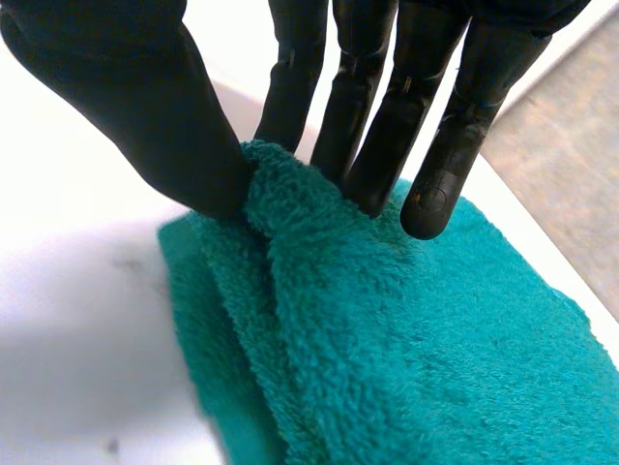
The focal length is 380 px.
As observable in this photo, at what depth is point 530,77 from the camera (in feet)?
2.326

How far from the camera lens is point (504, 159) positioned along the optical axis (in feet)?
2.467

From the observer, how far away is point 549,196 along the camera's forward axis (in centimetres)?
68.8

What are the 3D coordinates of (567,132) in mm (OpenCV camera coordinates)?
(462, -172, 668)

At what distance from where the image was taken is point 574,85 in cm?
65.7

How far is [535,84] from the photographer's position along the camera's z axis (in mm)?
705

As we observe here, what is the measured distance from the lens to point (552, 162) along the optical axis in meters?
0.689

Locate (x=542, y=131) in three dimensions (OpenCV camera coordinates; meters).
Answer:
(0.436, -0.181, 0.698)

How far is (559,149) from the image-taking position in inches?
26.74

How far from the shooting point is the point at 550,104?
685 millimetres

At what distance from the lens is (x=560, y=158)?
679 millimetres
